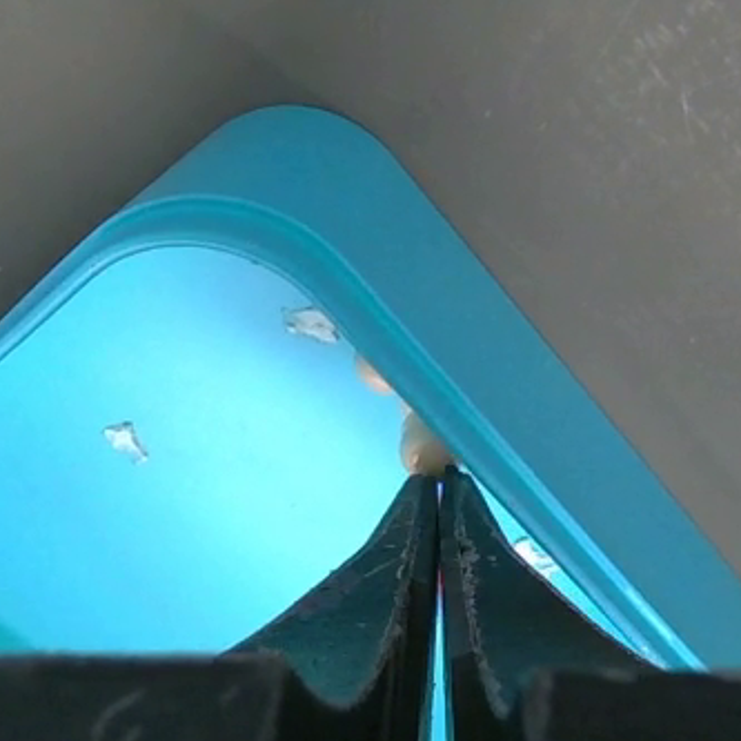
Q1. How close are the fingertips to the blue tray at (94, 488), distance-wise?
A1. Close to 84 mm.

